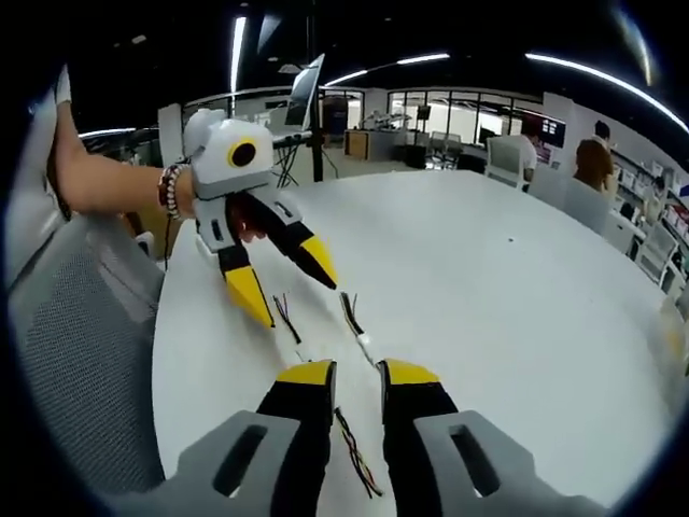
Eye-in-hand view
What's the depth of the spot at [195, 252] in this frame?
It's roughly 33.2 cm from the lens.
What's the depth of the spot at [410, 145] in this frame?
It's roughly 420.3 cm from the lens.
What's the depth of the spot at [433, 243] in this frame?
It's roughly 35.2 cm from the lens.
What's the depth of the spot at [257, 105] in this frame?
It's roughly 433.0 cm from the lens.
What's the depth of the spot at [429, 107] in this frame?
It's roughly 359.5 cm from the lens.
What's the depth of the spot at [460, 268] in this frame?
It's roughly 29.7 cm from the lens.
